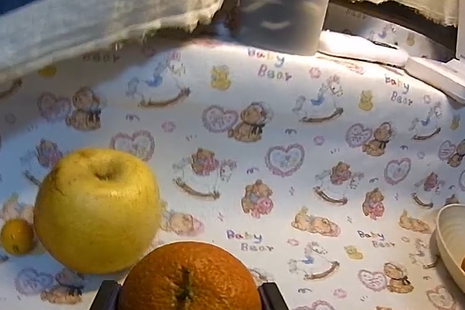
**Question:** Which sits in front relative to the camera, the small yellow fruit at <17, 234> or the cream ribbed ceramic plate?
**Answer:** The small yellow fruit

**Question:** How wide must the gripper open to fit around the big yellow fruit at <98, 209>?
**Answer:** 3.3 inches

